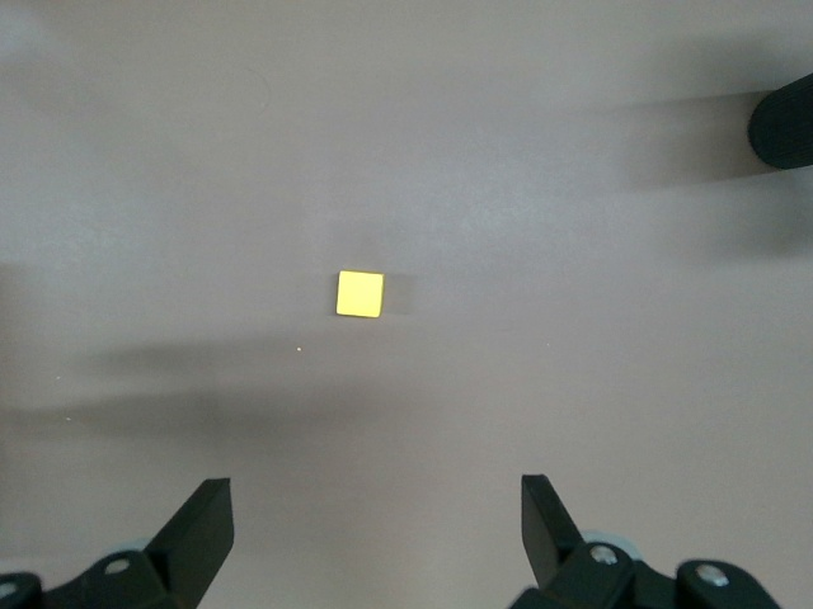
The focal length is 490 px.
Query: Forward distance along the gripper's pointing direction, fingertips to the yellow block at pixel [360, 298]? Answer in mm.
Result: 388
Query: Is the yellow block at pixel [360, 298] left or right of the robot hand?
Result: left
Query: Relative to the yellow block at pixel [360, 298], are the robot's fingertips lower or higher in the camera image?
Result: lower
